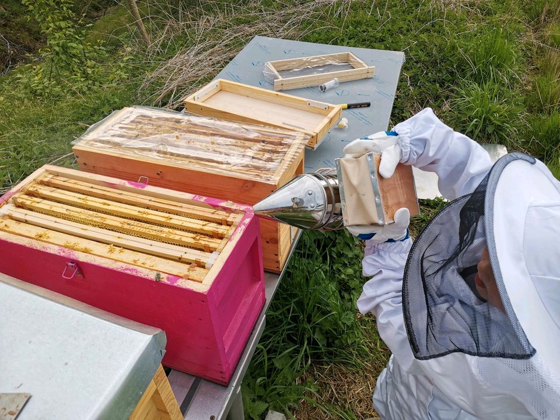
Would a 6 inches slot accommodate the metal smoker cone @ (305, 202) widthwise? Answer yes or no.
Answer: Yes
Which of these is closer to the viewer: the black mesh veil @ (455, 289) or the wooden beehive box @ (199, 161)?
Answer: black mesh veil
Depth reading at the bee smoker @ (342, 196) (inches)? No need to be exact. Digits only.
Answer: 30
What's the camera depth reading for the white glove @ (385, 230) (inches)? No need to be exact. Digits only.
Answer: 32
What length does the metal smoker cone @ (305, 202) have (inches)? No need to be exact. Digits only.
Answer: 6
